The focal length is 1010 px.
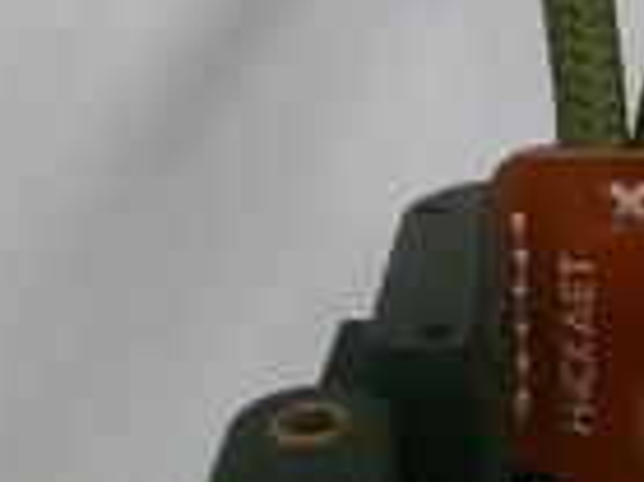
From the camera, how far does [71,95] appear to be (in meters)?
0.273

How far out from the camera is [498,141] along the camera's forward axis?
25.8 centimetres

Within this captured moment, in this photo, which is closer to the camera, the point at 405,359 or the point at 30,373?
the point at 405,359

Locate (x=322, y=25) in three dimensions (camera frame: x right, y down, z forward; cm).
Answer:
(0.1, -5.6, 27.0)

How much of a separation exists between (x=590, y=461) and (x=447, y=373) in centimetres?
3.0

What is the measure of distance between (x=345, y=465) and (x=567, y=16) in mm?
49

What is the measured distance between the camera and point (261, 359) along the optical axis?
0.827ft

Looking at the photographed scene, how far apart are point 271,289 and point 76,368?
49mm

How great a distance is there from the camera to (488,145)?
0.258 metres

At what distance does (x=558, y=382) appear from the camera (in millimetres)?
99

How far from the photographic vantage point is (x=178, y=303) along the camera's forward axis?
25.8 cm

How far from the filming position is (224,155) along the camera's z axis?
0.265 m

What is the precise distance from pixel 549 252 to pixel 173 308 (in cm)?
17.0

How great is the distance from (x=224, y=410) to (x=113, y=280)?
0.042 meters

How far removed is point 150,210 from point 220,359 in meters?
0.041

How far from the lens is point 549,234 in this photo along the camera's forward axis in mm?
98

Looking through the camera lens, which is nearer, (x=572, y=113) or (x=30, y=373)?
(x=572, y=113)

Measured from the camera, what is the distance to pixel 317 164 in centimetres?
26.2

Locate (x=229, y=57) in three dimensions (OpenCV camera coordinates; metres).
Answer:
(-0.022, -0.046, 0.271)

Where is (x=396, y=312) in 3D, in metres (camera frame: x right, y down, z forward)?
(0.006, 0.006, 0.084)
